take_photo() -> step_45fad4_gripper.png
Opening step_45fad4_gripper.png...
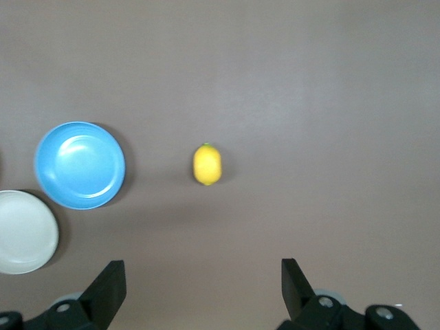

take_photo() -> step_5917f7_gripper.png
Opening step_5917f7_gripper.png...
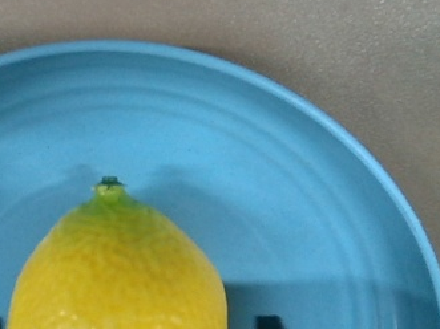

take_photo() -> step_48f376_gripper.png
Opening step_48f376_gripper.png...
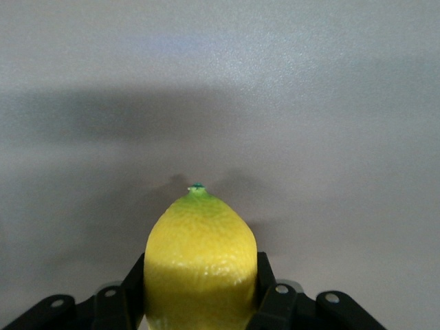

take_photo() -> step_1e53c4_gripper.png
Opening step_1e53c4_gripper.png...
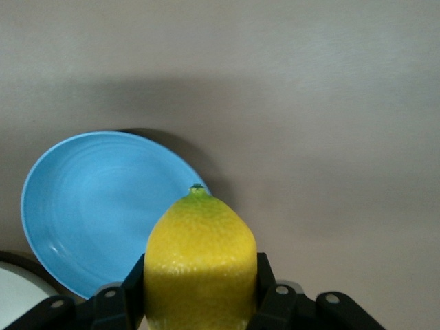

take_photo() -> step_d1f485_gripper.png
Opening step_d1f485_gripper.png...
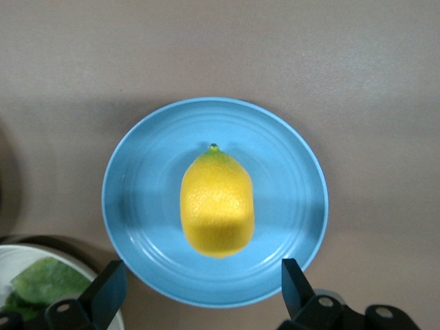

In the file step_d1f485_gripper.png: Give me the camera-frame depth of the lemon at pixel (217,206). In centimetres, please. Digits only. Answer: 19.2
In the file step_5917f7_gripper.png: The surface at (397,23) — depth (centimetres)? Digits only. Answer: 15.9
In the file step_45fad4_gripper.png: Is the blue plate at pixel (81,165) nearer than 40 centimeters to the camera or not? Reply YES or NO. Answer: NO
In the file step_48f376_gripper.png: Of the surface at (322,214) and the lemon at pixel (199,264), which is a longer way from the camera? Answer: surface at (322,214)
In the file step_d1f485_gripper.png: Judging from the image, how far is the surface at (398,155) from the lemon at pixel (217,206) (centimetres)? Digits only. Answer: 17.1
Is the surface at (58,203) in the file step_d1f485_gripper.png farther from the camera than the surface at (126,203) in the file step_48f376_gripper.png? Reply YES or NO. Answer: YES
